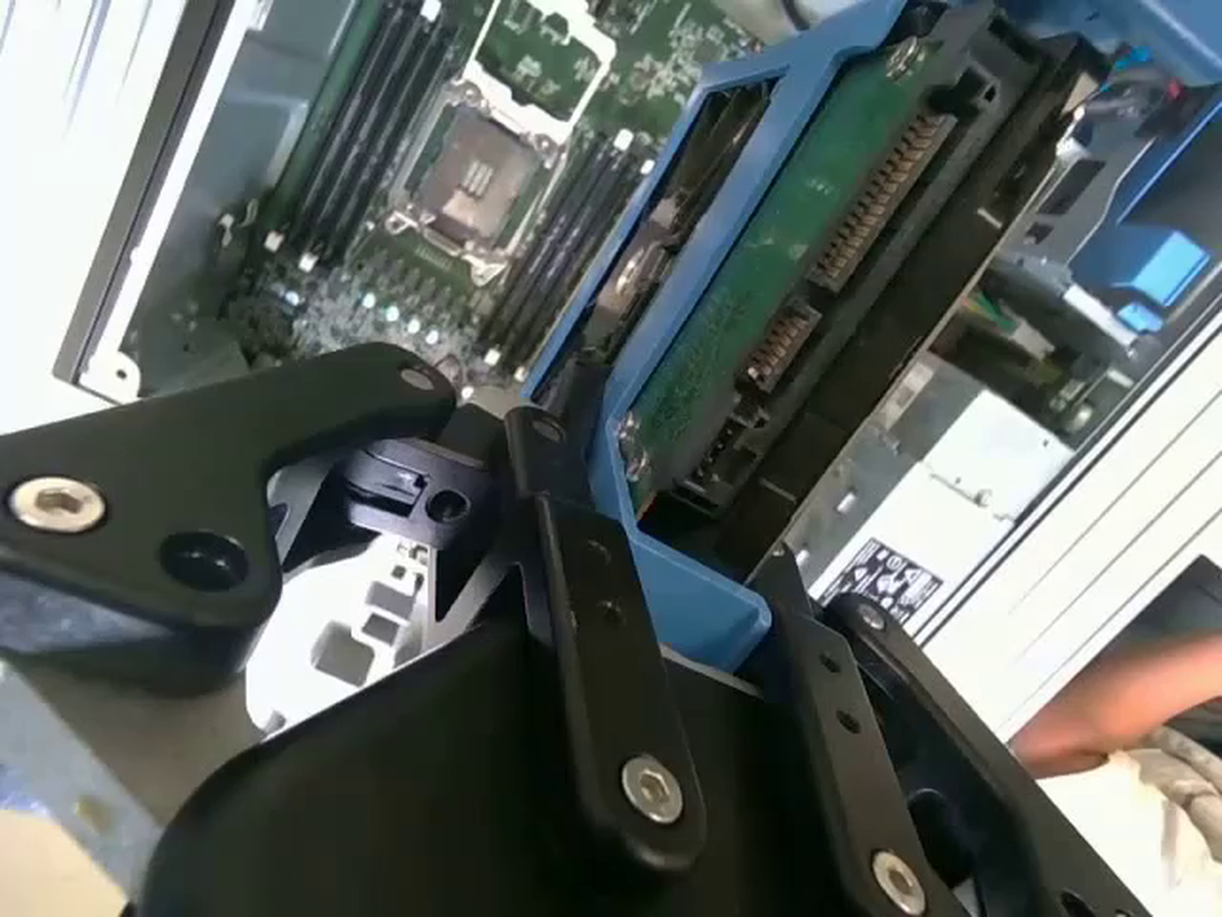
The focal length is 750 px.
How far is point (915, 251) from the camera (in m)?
0.104
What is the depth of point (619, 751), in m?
0.064
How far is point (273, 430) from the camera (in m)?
0.082
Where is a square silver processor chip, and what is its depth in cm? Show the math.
Position in the image: (485, 167)
Edge pixels: (444, 233), (503, 128)
Apparent size = sqrt((503 - 444)^2 + (233 - 128)^2) = 120 px
Real size ≈ 6.7 cm
Distance = focal length * real size / apparent size = 750 * 6.7 / 120 = 41.9 cm
